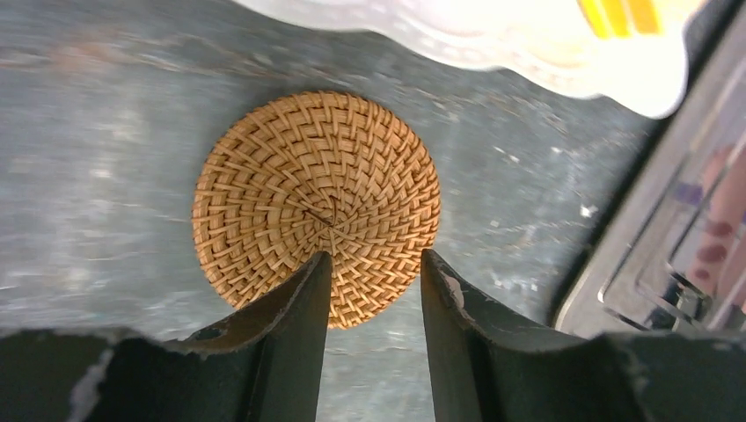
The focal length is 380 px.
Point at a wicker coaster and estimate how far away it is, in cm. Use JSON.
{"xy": [317, 182], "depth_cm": 14.4}
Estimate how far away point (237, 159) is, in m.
0.132
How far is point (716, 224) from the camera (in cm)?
26.7
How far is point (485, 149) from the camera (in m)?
0.174
